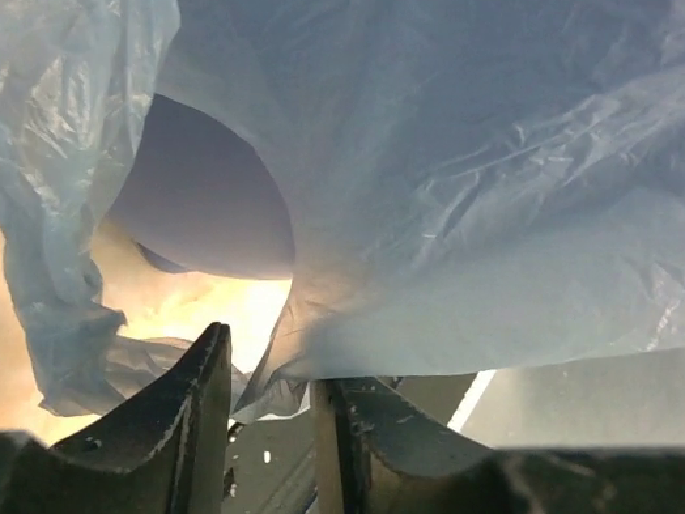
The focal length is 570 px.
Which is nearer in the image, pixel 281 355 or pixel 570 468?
pixel 570 468

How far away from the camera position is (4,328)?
21.7 centimetres

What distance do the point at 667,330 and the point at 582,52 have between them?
4.7 cm

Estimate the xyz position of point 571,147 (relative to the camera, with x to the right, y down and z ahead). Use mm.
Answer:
(34, -17, 90)

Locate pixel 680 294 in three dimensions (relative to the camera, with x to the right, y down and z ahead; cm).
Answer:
(5.3, 0.6, 9.6)

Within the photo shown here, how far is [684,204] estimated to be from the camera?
90 mm

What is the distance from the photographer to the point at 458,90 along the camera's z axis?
93 mm

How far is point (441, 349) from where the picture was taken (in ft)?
0.35

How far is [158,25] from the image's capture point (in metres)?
0.10

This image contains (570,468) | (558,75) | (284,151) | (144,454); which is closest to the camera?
(570,468)

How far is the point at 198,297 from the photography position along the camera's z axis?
285 mm

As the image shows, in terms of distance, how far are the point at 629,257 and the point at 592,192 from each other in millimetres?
12

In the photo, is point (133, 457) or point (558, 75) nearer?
point (133, 457)

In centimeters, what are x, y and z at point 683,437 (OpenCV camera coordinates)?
(38.3, 20.6, 68.9)

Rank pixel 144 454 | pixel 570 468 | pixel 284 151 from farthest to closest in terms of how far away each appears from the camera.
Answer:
pixel 284 151 → pixel 144 454 → pixel 570 468

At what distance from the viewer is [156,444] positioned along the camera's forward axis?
71 mm

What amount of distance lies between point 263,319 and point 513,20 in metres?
0.25

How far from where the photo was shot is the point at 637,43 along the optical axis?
0.267 ft

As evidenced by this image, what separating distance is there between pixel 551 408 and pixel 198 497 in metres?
0.47

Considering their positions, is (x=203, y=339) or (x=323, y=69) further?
(x=203, y=339)

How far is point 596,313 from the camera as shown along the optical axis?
0.10 m

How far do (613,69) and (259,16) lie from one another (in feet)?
0.19
